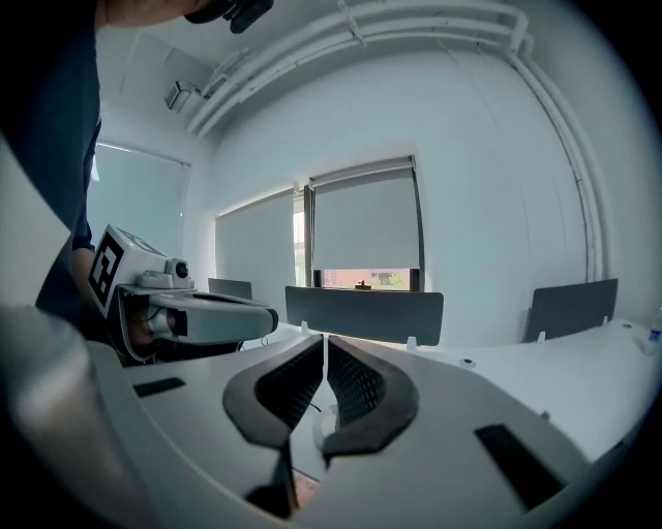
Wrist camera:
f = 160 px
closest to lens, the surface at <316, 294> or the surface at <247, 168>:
the surface at <316, 294>
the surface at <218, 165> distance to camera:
1.5m
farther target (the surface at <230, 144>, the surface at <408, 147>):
the surface at <230, 144>
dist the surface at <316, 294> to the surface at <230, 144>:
2.0m
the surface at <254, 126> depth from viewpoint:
1.2m
